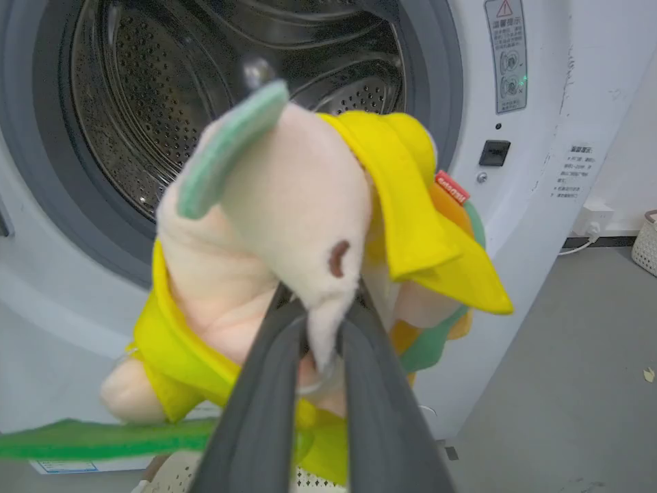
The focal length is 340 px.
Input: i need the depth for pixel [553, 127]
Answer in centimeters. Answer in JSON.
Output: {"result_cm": 25.9}
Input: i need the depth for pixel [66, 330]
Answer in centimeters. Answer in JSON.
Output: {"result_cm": 31.3}
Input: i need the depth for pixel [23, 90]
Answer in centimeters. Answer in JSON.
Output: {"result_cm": 21.2}
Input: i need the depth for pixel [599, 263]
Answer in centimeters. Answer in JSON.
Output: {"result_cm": 101.8}
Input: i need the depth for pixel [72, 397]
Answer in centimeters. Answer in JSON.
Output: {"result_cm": 35.9}
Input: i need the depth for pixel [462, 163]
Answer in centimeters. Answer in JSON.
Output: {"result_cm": 28.6}
